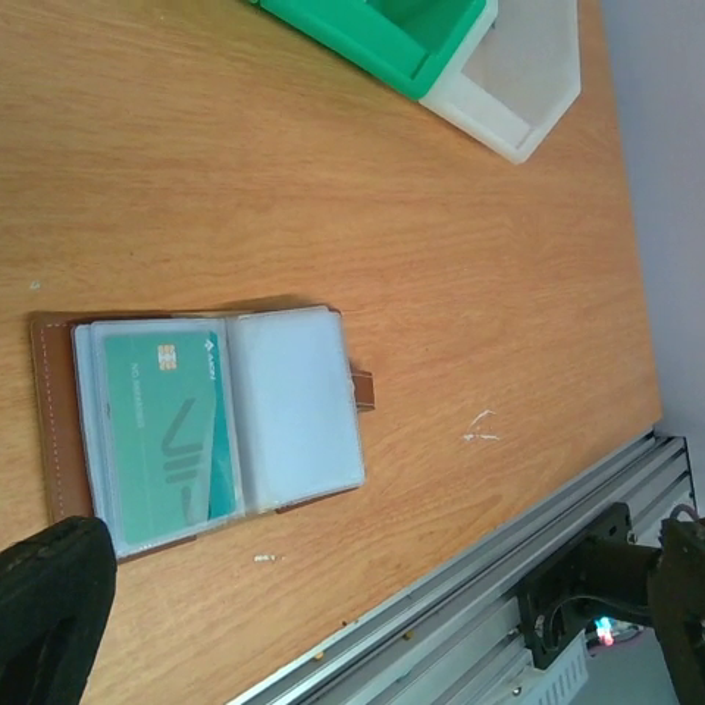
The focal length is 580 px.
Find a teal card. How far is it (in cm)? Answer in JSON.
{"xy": [171, 448], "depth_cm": 24.8}
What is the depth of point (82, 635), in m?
0.086
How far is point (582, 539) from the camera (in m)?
0.498
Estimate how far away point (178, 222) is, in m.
0.273
